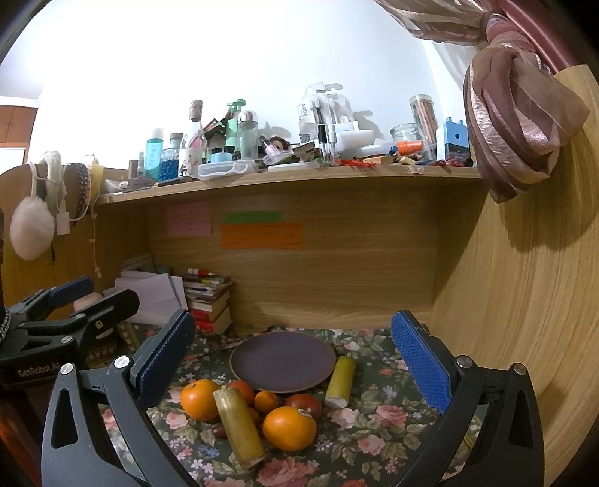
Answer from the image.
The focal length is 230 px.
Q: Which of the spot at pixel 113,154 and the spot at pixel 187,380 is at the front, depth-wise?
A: The spot at pixel 187,380 sits closer.
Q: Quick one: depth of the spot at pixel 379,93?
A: Its depth is about 43.7 centimeters.
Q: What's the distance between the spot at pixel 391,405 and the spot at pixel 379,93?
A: Straight line: 63.5 centimeters.
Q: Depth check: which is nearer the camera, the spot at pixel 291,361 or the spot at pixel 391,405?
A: That's the spot at pixel 391,405.
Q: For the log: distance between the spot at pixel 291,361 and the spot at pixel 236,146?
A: Best guess: 42.6 centimeters.
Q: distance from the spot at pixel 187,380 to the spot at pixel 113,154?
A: It's about 78.4 centimeters.
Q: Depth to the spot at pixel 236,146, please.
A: 40.8 centimeters, roughly.
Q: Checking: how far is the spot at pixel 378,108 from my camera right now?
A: About 44.7 centimeters from the camera.
